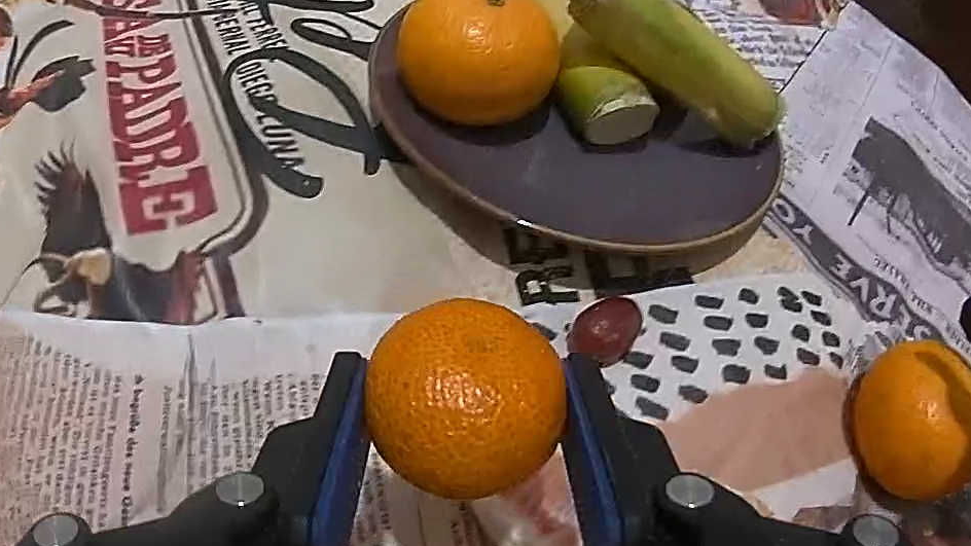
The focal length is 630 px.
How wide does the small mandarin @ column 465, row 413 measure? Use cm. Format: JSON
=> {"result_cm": 3.4}
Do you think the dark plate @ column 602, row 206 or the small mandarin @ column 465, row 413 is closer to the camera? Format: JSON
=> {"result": "small mandarin"}
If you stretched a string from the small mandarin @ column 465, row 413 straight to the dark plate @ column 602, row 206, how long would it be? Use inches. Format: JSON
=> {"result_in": 6.3}
